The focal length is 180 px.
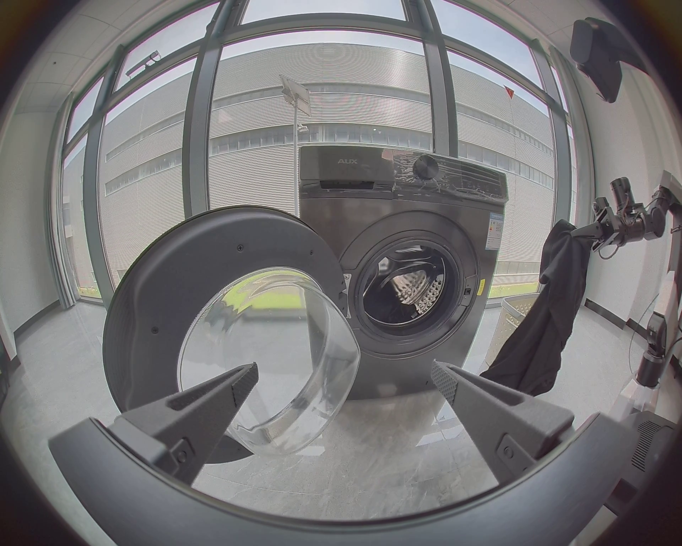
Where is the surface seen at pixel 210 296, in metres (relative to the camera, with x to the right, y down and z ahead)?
(-0.145, 0.026, 0.179)

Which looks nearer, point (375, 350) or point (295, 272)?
point (295, 272)

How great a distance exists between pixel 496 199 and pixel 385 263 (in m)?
0.377

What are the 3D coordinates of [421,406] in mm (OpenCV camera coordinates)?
(319, 525, 593)

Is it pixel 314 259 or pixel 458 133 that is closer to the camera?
pixel 314 259

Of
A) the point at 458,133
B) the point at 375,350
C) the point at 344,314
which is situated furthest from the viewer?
the point at 458,133

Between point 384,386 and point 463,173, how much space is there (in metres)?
0.731

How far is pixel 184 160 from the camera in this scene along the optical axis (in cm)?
74.9

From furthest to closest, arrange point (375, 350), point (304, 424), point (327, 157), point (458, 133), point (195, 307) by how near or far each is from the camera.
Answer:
point (458, 133) → point (375, 350) → point (327, 157) → point (304, 424) → point (195, 307)

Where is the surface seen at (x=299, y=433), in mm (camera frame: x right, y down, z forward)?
(-70, 279, 254)

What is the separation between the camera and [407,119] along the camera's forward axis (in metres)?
0.872

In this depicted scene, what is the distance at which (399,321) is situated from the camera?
0.603 metres

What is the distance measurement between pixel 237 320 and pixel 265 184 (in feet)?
3.334

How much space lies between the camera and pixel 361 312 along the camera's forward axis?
0.506 metres

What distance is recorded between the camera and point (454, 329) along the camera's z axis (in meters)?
0.545

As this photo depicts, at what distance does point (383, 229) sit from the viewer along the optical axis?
437 millimetres

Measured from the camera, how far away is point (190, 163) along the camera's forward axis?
0.771 m

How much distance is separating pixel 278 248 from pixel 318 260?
95mm

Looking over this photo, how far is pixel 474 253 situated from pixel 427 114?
102.1 cm

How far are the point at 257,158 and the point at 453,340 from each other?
132.2cm

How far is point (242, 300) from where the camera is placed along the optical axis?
0.207 metres

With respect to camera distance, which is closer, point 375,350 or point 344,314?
point 344,314

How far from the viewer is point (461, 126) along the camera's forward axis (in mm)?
851
